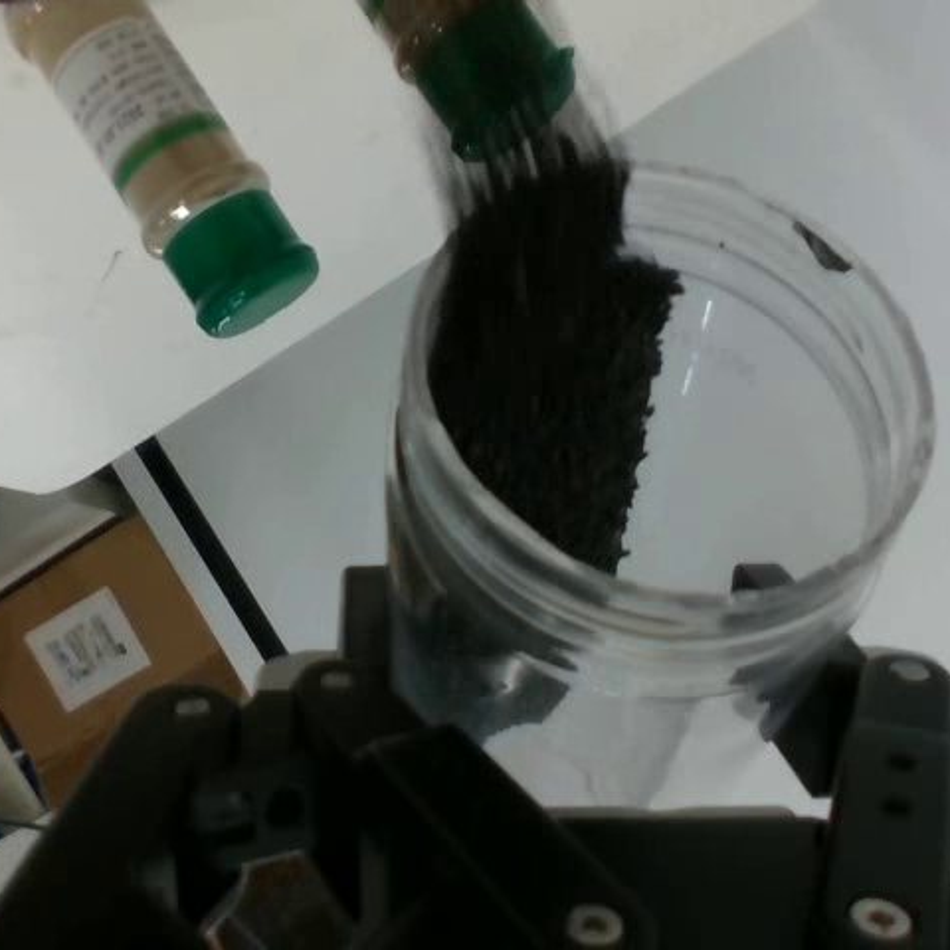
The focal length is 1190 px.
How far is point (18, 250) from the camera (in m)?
0.438
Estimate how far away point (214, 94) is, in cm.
41.9
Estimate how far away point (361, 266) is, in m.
0.684
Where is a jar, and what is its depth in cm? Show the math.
Position in the image: (196, 196)
Edges: (111, 179), (216, 111)
Apparent span = √((216 − 111)² + (179 − 111)²) = 125 px
True span ≈ 3.2 cm
Depth = focal length × true span / apparent span = 1190 × 3.2 / 125 = 30.5 cm
